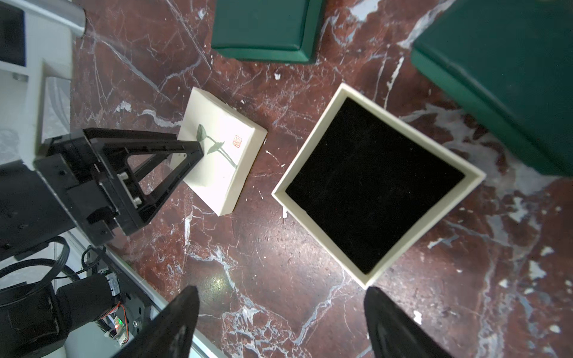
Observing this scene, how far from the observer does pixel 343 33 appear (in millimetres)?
151

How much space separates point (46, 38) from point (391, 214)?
0.238 metres

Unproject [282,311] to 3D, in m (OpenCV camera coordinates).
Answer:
(0.003, 0.117, 0.192)

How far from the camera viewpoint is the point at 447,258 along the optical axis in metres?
0.130

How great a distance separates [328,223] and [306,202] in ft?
0.072

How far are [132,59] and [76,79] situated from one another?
0.206 metres

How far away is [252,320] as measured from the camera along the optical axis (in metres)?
0.211

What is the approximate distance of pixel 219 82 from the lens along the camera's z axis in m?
0.213

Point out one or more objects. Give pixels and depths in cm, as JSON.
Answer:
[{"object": "lift-off lid box", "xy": [369, 185], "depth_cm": 13.4}]

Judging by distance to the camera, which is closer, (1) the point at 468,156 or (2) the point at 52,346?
(1) the point at 468,156

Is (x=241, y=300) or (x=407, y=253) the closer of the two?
(x=407, y=253)

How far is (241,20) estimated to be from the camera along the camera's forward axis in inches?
5.99

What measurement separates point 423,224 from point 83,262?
0.532m

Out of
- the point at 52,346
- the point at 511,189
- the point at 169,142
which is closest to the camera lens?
the point at 511,189

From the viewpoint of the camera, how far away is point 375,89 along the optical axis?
14.4 centimetres

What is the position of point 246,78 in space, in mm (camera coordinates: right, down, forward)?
(-32, -92, 196)

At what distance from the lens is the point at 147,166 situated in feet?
0.749

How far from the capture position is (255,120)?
7.63 inches
